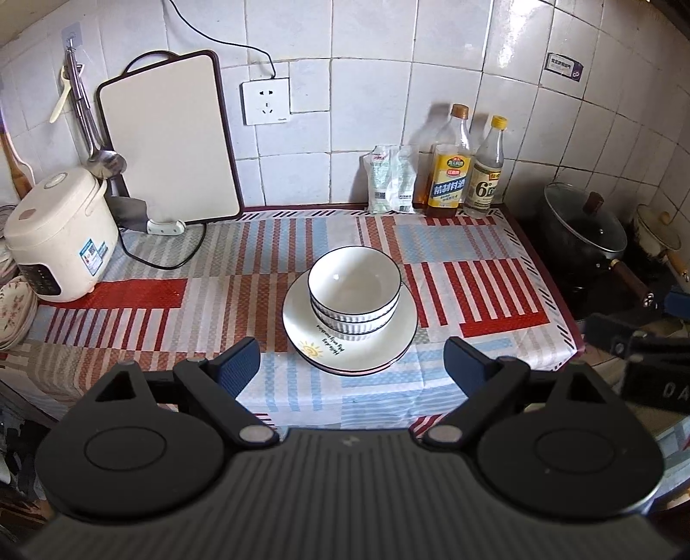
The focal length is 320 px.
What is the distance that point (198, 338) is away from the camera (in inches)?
18.53

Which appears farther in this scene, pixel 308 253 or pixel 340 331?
pixel 308 253

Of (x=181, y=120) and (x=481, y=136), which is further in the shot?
(x=481, y=136)

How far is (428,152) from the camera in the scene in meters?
0.645

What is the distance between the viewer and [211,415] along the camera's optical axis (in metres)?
0.067

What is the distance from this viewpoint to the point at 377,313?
37.0 centimetres

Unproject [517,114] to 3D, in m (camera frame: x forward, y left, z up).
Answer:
(0.580, -0.374, 0.340)

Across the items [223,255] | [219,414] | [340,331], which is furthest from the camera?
[223,255]

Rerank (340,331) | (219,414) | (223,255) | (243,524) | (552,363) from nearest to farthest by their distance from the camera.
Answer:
1. (243,524)
2. (219,414)
3. (340,331)
4. (552,363)
5. (223,255)

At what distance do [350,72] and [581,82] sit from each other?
54.5 cm

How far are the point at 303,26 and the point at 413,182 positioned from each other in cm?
38.7

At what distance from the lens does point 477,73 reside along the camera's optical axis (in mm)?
514

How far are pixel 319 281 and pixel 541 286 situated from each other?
0.454m

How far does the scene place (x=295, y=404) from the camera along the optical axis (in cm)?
41.6

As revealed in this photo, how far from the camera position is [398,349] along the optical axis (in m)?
0.421

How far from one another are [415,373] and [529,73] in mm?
636

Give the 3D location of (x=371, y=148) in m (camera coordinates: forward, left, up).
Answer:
(0.629, -0.048, 0.247)

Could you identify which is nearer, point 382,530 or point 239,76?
point 382,530

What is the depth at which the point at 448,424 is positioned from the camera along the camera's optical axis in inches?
2.50

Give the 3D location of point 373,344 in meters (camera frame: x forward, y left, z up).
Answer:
(0.440, -0.035, -0.107)

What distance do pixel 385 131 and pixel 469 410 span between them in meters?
0.619

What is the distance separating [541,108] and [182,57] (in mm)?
746

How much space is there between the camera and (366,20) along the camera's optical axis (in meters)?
0.432
